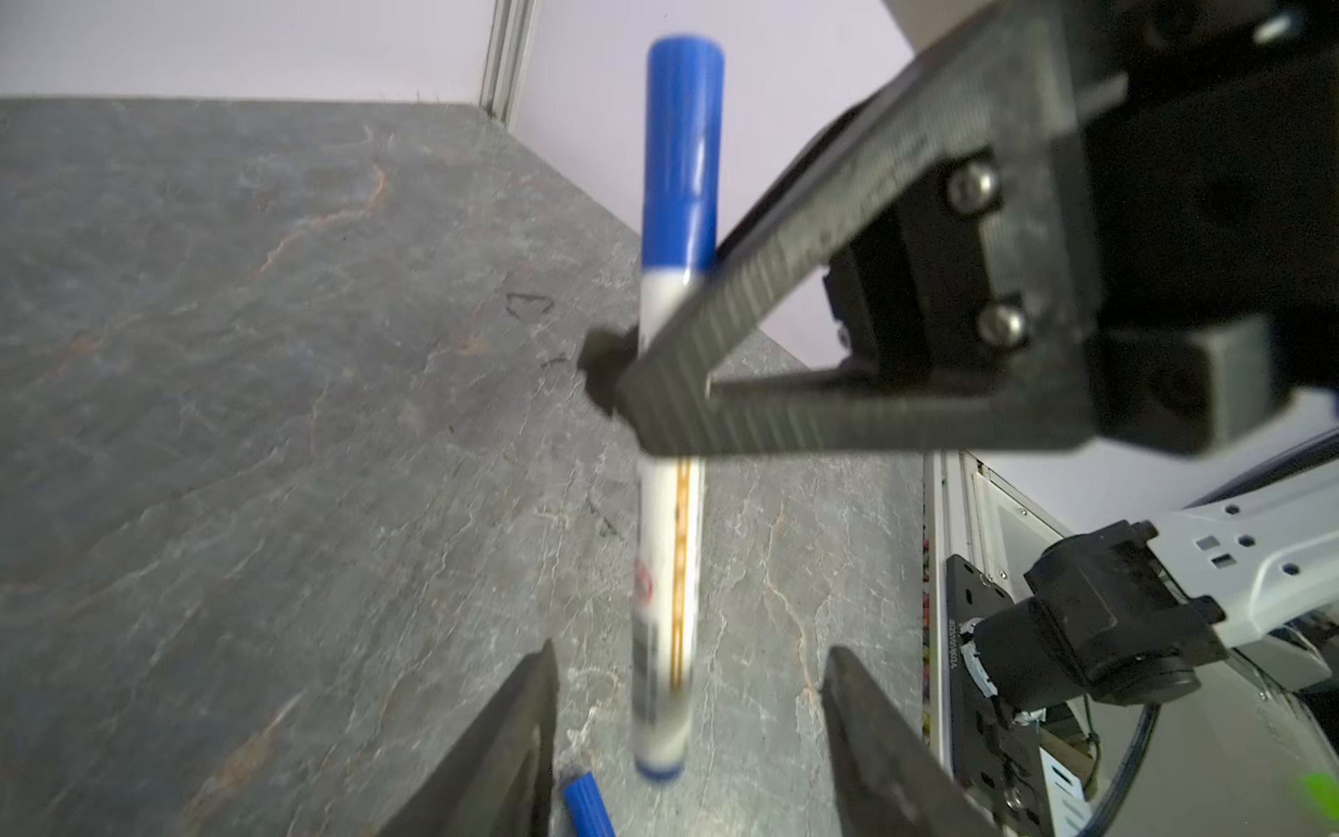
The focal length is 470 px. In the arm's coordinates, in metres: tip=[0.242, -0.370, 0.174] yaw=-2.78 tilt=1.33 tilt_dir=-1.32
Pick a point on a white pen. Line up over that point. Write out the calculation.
White pen: at (670, 508)
Where the gripper would land: (672, 686)
Offset right in the picture ≈ -0.013 m
Offset up in the picture ≈ 0.020 m
Picture right, in the arm's axes = (cos(yaw), sin(yaw)) = (cos(-2.78), sin(-2.78)) = (-0.935, -0.354)
Picture up, in the arm's axes = (-sin(yaw), cos(yaw)) = (0.354, -0.935)
Move = offset right × picture right + offset up × picture up = -0.013 × (-0.935, -0.354) + 0.020 × (0.354, -0.935) = (0.019, -0.014) m
Goal = tip + move = (0.242, -0.370) + (0.019, -0.014) = (0.261, -0.384) m
Distance to move = √(0.019² + (-0.014)²) = 0.024 m
Lined up already (within 0.02 m)? 0.024 ≥ 0.02, so no
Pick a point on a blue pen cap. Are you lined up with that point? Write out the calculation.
Blue pen cap: at (684, 145)
Where the gripper would land: (672, 686)
Offset right in the picture ≈ -0.032 m, after correcting for the viewing angle (in raw pixels, the point is right of the landing spot)
Offset up in the picture ≈ 0.052 m
Picture right, in the arm's axes = (cos(yaw), sin(yaw)) = (cos(-2.78), sin(-2.78)) = (-0.935, -0.354)
Picture up, in the arm's axes = (-sin(yaw), cos(yaw)) = (0.354, -0.935)
Move = offset right × picture right + offset up × picture up = -0.032 × (-0.935, -0.354) + 0.052 × (0.354, -0.935) = (0.048, -0.037) m
Goal = tip + move = (0.242, -0.370) + (0.048, -0.037) = (0.290, -0.407) m
Distance to move = √(0.048² + (-0.037)²) = 0.061 m
Lined up (within 0.02 m)? 0.061 ≥ 0.02, so no
